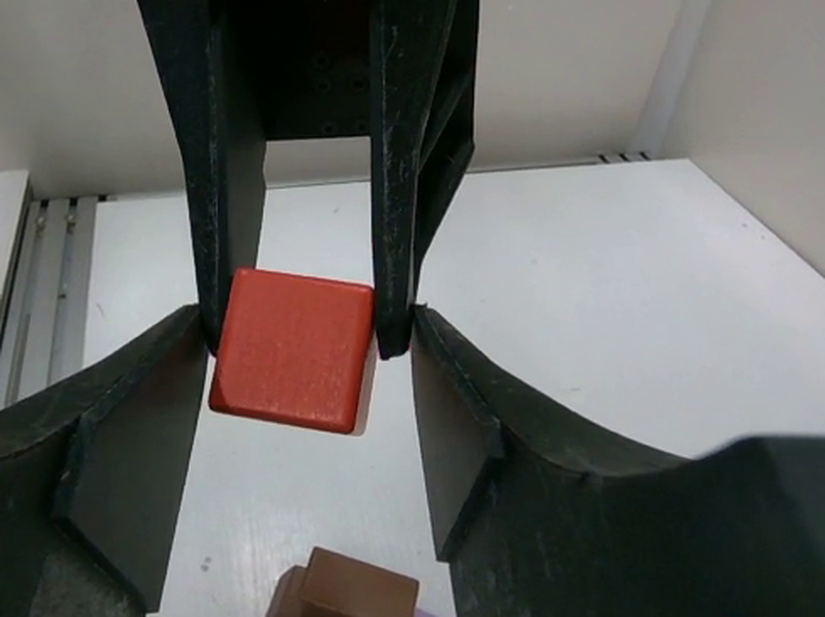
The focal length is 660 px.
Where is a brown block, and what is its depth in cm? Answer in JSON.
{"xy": [348, 595], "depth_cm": 33.8}
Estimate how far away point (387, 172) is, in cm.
13.4
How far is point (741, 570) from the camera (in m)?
0.034
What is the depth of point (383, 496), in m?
0.441
